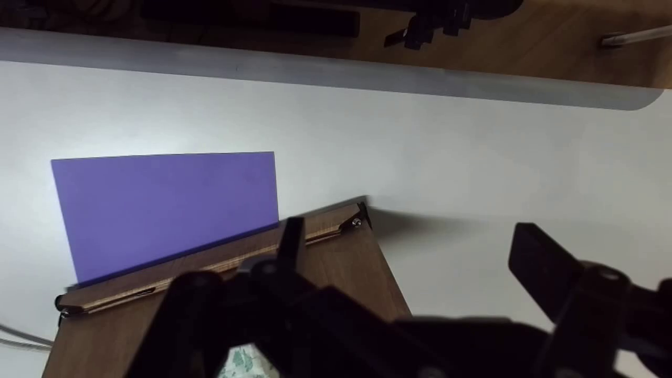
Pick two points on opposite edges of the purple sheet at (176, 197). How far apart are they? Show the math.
Real span ≈ 26.2 cm
Opposite edges: (64, 222), (275, 176)
Span in the image = √((275 - 64)² + (222 - 176)²) = 216 px
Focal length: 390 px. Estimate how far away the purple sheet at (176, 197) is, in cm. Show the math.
Depth = focal length · real span / span in the image = 390 · 26.2 / 216 = 47.3 cm
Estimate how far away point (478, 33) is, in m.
1.268
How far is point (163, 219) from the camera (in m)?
0.493
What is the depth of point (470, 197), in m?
0.563
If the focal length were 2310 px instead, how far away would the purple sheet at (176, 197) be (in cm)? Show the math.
Depth = focal length · real span / span in the image = 2310 · 26.2 / 216 = 280.2 cm
